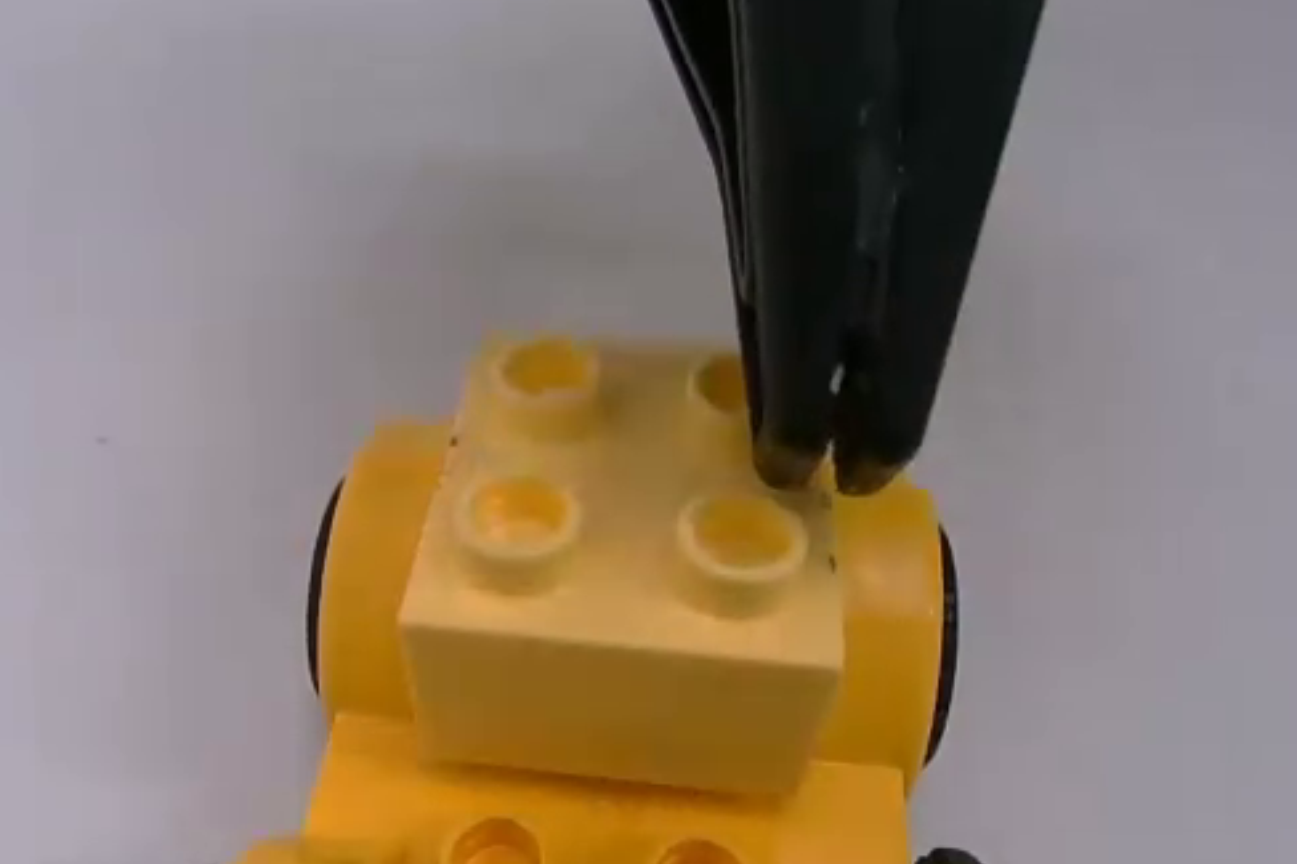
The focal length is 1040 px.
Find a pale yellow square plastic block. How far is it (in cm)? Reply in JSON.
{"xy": [612, 708], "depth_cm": 8.1}
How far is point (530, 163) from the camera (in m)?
0.187
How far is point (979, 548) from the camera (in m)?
0.132
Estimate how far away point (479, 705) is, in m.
0.083
